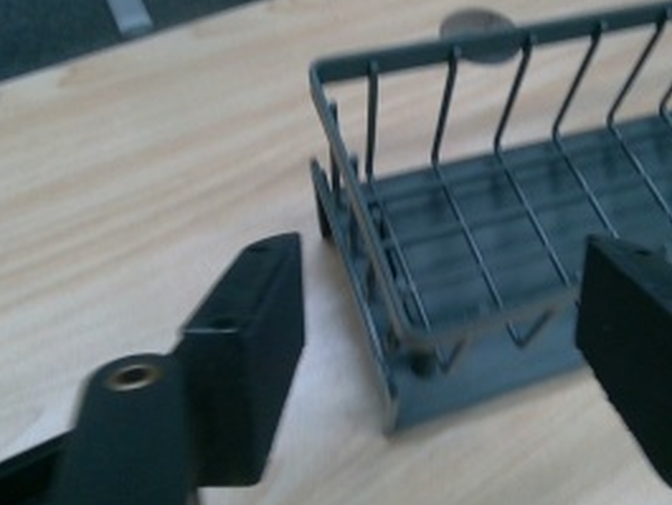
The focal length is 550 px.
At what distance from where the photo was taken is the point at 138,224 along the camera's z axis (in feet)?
0.844

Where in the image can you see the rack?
[564, 232]

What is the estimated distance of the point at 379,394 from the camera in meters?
0.217

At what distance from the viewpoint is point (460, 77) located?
0.986ft

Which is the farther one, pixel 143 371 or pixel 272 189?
pixel 272 189

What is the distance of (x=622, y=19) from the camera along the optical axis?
177 mm

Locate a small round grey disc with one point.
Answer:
(483, 24)

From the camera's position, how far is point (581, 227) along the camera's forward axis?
8.94 inches

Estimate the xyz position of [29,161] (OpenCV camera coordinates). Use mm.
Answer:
(-145, -43, 275)

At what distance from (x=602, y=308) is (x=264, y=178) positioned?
20.1 centimetres

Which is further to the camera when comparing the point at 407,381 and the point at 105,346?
the point at 105,346

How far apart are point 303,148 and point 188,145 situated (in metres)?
0.056

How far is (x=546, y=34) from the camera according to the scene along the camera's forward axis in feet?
0.589

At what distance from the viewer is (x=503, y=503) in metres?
0.197

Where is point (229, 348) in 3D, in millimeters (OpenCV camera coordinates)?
(-13, 12, 73)

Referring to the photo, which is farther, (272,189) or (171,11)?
(171,11)

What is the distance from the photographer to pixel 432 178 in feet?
0.765

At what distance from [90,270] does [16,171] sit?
69 mm

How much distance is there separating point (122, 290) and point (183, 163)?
0.069m
